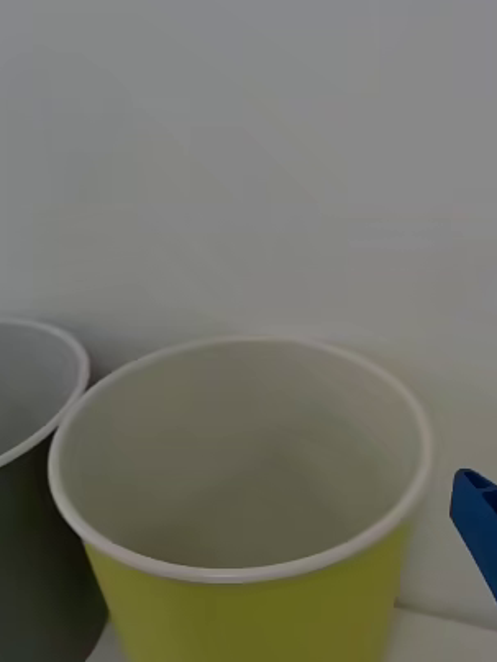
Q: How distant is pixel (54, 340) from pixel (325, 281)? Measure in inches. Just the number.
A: 8.2
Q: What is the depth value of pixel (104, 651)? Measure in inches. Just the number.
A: 19.4
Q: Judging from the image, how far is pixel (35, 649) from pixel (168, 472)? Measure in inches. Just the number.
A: 5.9
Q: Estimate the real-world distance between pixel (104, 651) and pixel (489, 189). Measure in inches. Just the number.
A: 16.8
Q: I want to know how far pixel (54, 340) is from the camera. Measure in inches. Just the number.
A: 18.9
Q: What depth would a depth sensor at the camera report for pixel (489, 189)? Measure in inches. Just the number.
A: 14.1
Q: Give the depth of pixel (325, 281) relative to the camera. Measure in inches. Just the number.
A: 16.4
